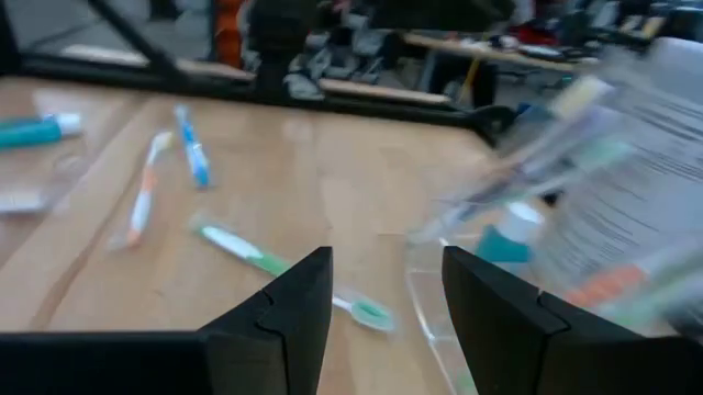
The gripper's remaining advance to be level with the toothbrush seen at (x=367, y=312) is 11 centimetres.
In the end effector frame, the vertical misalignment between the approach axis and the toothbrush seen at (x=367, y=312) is 11 centimetres down.
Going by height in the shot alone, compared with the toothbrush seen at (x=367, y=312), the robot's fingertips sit higher.
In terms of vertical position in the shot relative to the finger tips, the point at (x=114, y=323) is further down.
